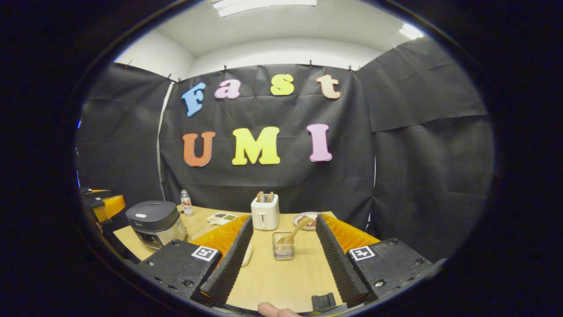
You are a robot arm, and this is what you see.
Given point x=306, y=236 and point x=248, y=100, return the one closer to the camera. point x=306, y=236
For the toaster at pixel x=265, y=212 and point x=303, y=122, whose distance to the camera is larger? point x=303, y=122
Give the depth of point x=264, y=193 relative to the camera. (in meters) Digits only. 0.995
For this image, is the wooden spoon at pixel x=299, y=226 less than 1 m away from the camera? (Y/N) Y
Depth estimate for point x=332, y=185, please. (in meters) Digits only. 0.982
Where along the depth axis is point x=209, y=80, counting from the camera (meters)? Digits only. 1.060
